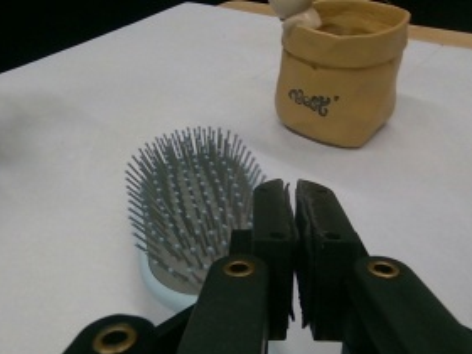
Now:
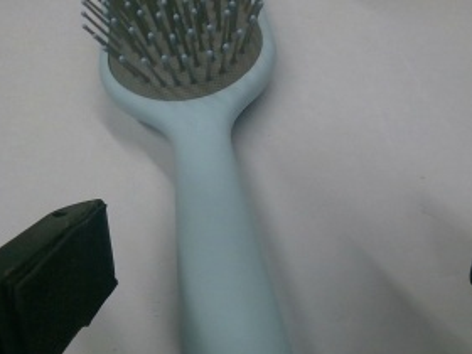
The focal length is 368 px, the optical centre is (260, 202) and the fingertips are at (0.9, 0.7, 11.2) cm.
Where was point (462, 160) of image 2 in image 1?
[457, 311]
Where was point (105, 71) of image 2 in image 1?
[145, 270]
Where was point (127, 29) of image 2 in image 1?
[173, 246]
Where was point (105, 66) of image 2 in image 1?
[145, 267]
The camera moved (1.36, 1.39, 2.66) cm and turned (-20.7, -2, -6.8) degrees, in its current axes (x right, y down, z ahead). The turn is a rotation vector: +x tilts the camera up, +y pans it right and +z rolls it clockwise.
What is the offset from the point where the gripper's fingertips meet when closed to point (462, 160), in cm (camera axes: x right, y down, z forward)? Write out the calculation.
In image 1: (457, 311)
Lens distortion: small
With the camera's turn undone = (457, 311) rotated by (20.7, 2, 6.8) degrees = (457, 198)
Shift in y = 198 - 160 = 38 px
Pixels from centre = 198 - 202 = -4 px
Depth = (focal length · move down - pixels from centre · move ahead) / shift = (368 · 1.39 - (-4) · 2.66) / 38 = (511.52 - (-10.64)) / 38 = 522.16 / 38 = 13.7 cm
Right of the camera = (x - centre x) · depth / focal length = (462 - 260) · 13.7 / 368 = 7.5 cm
Down from the camera = (y - centre y) · depth / focal length = (160 - 202) · 13.7 / 368 = -1.6 cm
Offset = (right, down, depth) - fingertips = (7.5, -1.6, 13.7) - (0.9, 0.7, 11.2) = (6.6, -2.3, 2.5) cm
Between the fingers? no
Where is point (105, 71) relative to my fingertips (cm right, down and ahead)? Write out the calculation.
In image 1: (145, 270)
Lens distortion: small
With the camera's turn undone = (145, 270) rotated by (20.7, 2, 6.8) degrees = (159, 122)
Shift in x = 159 - 105 = 54 px
Pixels from centre = 159 - 260 = -101 px
Depth = (focal length · move right - pixels from centre · move ahead) / shift = (368 · 1.36 - (-101) · 2.66) / 54 = (500.48 - (-268.66)) / 54 = 769.14 / 54 = 14.2 cm
Right of the camera = (x - centre x) · depth / focal length = (105 - 260) · 14.2 / 368 = -6.0 cm
Down from the camera = (y - centre y) · depth / focal length = (71 - 202) · 14.2 / 368 = -5.1 cm
Offset = (right, down, depth) - fingertips = (-6.0, -5.1, 14.2) - (0.9, 0.7, 11.2) = (-6.9, -5.8, 3.0) cm
Between the fingers? no
